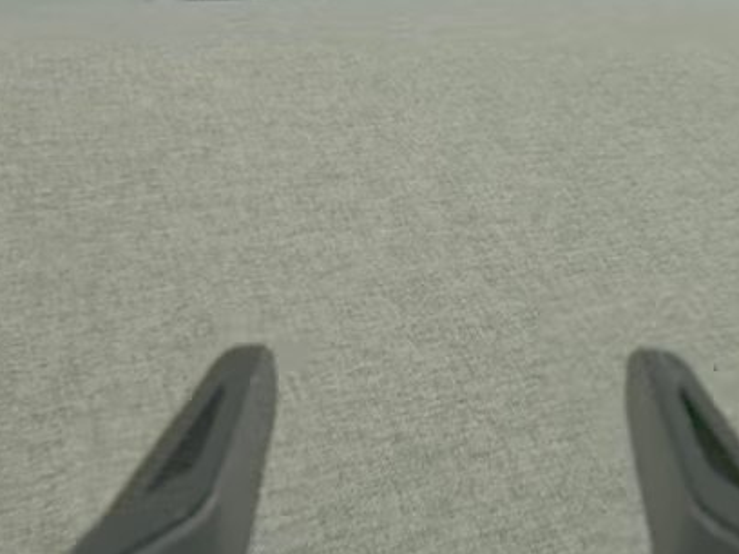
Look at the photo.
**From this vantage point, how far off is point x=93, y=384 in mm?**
roughly 196 mm

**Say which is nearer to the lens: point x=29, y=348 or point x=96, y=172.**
point x=29, y=348

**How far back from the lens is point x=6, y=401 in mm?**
roughly 190 mm

